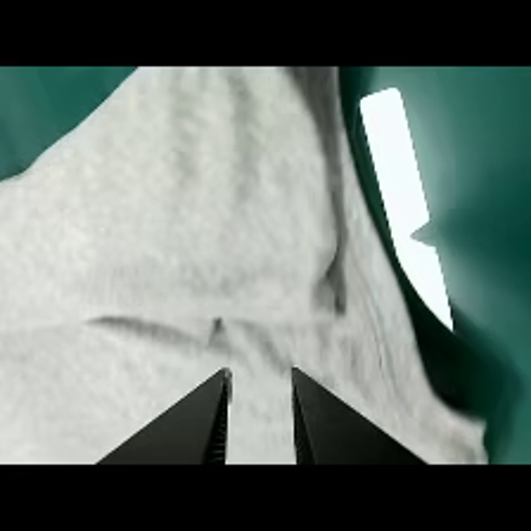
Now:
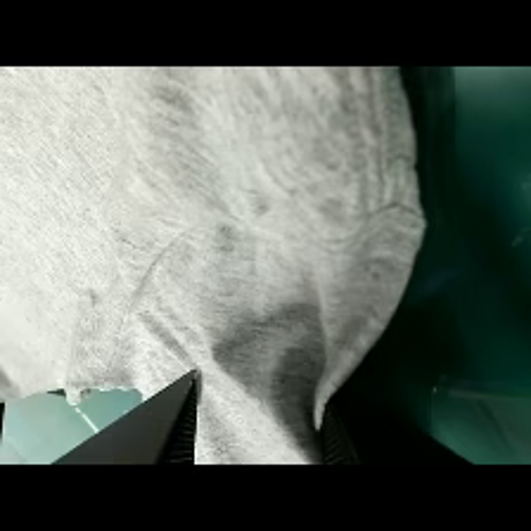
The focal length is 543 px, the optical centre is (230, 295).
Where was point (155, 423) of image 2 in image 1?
on the gripper
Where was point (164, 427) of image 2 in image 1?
on the gripper
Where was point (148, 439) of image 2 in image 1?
on the gripper
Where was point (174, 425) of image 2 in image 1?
on the gripper
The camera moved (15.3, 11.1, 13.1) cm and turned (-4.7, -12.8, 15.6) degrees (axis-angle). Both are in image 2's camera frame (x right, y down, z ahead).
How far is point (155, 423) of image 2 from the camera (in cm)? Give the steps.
In image 1: it moves with the camera, so can't triangulate
Estimated depth ≈ 14.9 cm
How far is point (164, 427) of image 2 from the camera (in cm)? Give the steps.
In image 1: it moves with the camera, so can't triangulate
Estimated depth ≈ 14.8 cm
